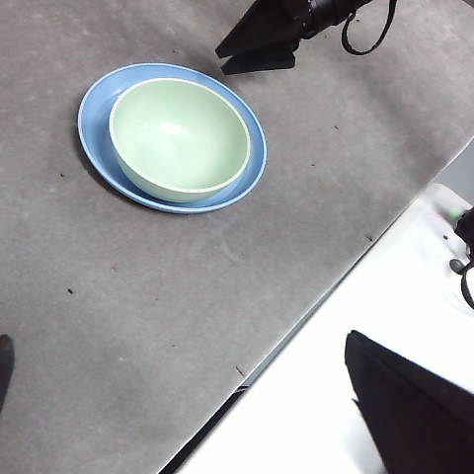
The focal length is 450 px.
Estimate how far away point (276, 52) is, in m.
0.508
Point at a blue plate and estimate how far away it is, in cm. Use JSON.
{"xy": [102, 94], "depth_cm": 47.7}
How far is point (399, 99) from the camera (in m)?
0.630
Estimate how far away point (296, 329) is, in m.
0.422
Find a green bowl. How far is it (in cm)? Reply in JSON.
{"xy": [181, 140], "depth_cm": 49.0}
